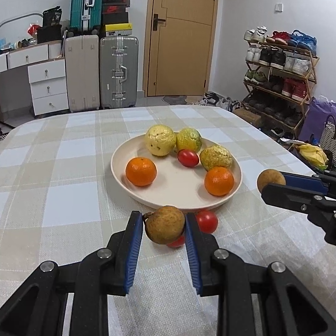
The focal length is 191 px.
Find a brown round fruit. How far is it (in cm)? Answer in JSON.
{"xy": [165, 228], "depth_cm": 10.9}
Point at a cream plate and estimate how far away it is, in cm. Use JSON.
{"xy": [168, 190], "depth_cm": 27.3}
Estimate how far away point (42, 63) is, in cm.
122.0
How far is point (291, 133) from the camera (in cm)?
135.3
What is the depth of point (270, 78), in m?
1.402
